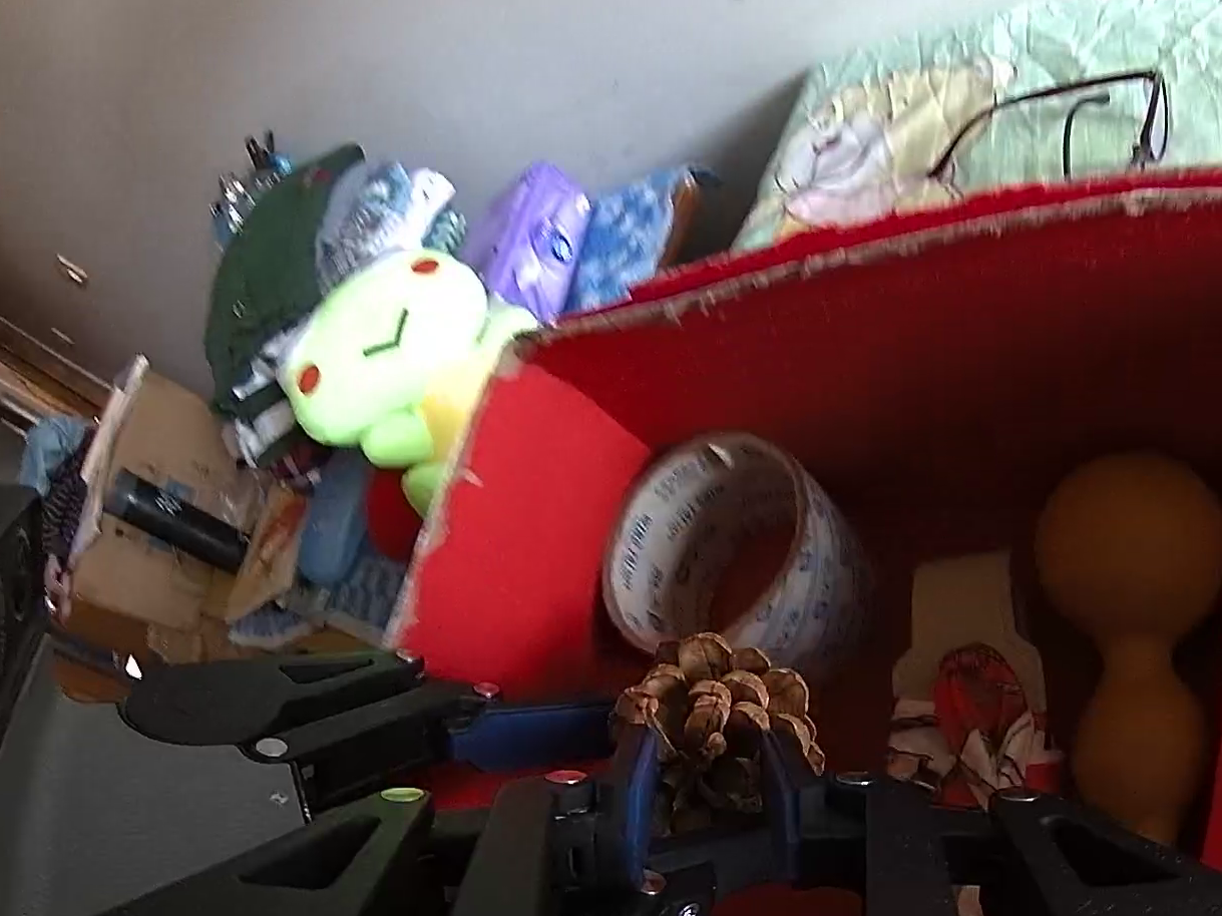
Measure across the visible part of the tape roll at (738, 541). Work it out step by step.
Actual size ≈ 9.1 cm
Opposite edges: (614, 528), (871, 574)
Size in pixels = √((871 - 614)² + (574 - 528)²) = 261 px
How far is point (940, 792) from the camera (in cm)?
18.4
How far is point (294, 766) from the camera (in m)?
0.133
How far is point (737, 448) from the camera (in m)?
0.252
